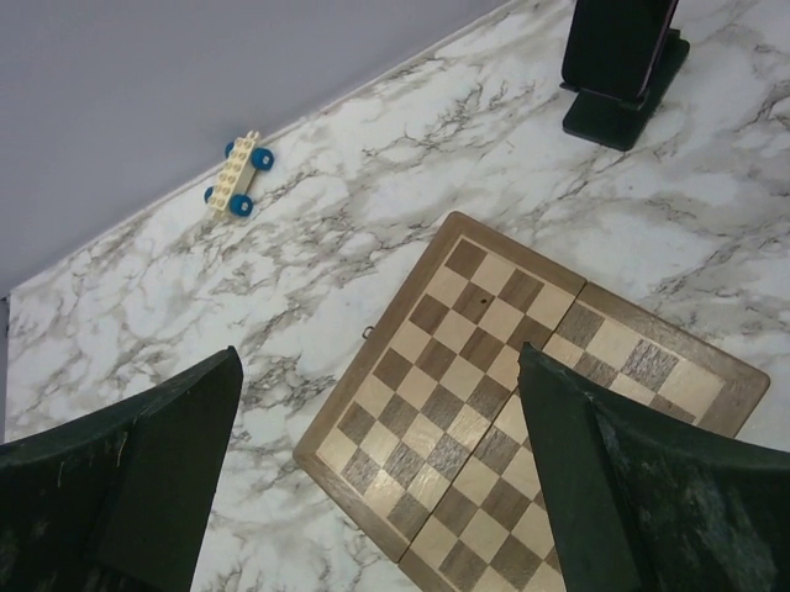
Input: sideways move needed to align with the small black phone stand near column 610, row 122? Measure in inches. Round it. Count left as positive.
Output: -8
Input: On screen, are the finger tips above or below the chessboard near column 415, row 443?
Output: above
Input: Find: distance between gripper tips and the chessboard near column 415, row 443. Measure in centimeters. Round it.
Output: 30
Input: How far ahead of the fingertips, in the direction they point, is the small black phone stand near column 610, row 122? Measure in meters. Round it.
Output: 0.33
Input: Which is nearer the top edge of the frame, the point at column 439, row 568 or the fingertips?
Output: the fingertips
